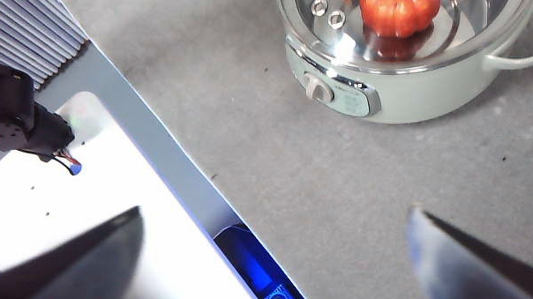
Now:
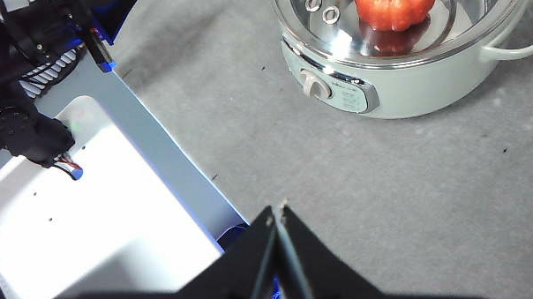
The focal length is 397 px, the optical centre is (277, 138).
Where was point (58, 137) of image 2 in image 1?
[58, 131]
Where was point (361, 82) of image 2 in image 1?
[364, 86]
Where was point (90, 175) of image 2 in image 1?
[89, 171]
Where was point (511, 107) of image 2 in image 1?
[511, 116]
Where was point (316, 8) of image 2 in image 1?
[321, 12]
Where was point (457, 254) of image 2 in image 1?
hidden
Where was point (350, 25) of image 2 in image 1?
[355, 29]
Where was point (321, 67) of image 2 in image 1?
[324, 70]
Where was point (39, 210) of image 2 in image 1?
[36, 204]
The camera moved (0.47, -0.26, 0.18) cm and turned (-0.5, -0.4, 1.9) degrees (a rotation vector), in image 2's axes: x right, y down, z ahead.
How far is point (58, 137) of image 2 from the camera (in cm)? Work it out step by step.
Match in image 1: (58, 131)
Lens distortion: small
Corrected for the turn = (58, 131) rotated by (0.5, 0.4, -1.9) degrees = (61, 135)
Shift in x = 61 - 58 = 3 px, too small to triangulate
Depth ~ 58.2 cm
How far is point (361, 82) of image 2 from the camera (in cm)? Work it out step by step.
Match in image 1: (364, 86)
Lens distortion: small
Corrected for the turn = (364, 86) rotated by (0.5, 0.4, -1.9) degrees = (365, 79)
Shift in x = 365 - 361 = 4 px, too small to triangulate
Depth ~ 36.7 cm
